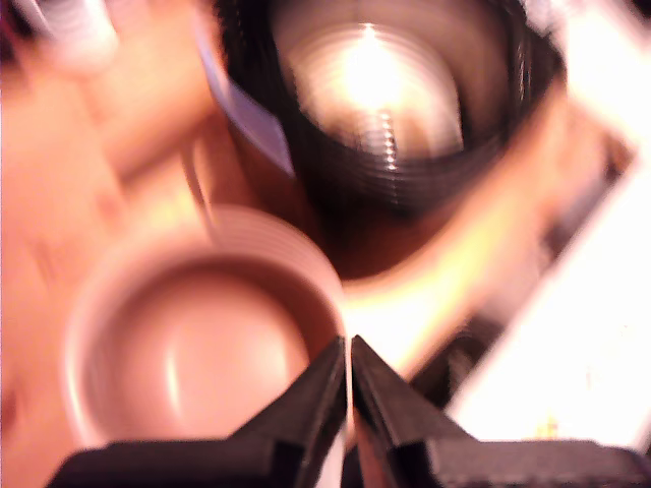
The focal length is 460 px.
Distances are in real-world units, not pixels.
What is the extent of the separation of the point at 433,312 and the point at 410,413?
0.36 meters

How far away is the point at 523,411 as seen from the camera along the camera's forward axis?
1.253 ft

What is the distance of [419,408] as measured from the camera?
0.09 m

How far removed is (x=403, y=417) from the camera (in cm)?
8.5

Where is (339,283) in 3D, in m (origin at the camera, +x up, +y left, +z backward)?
(-0.038, -0.010, -0.429)

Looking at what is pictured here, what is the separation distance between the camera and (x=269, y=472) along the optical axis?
53mm

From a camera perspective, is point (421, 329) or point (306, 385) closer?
point (306, 385)

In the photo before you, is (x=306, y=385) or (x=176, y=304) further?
(x=176, y=304)

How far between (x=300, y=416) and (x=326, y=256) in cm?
35.4

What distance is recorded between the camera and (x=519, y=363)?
402 millimetres

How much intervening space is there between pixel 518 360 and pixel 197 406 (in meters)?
0.27

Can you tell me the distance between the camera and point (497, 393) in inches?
15.31

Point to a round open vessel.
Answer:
(197, 334)

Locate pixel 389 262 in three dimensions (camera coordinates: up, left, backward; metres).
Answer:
(-0.020, -0.057, -0.436)

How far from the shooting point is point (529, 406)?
0.38 metres

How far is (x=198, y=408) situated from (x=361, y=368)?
0.29m

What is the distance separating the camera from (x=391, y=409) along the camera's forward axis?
0.09 meters

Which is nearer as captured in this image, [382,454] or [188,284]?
[382,454]
